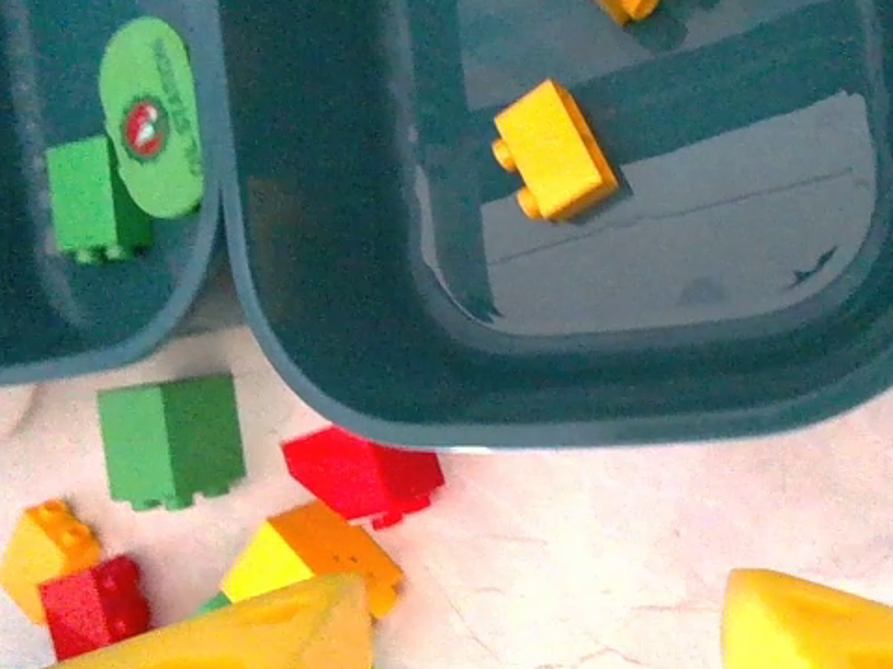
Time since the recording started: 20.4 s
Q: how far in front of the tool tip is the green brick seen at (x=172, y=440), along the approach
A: 131 mm
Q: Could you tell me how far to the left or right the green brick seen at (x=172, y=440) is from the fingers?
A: left by 120 mm
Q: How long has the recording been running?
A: 20.4 seconds
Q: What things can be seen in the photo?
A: Toy bricks, two dark bins, a green oval object, yellow gripper fingers
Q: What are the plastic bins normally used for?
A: They are normally used for holding and sorting small items.
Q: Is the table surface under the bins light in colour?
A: Yes, the surface is a light, pinkish white.
